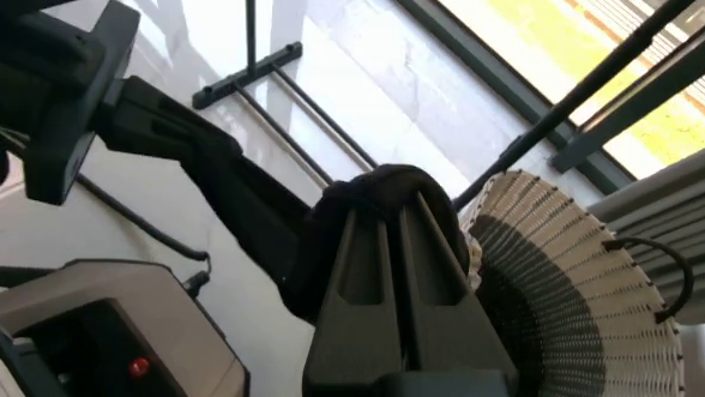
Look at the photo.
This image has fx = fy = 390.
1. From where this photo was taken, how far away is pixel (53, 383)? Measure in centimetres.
Looks like 43.4 centimetres.
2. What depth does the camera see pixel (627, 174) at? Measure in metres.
Around 1.246 metres.
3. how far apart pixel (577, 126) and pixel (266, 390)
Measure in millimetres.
About 1284 millimetres apart.
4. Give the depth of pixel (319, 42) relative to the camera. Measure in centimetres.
About 131.2 centimetres from the camera.
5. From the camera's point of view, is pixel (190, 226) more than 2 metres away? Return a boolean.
false
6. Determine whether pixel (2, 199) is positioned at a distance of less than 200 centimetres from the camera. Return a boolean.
true
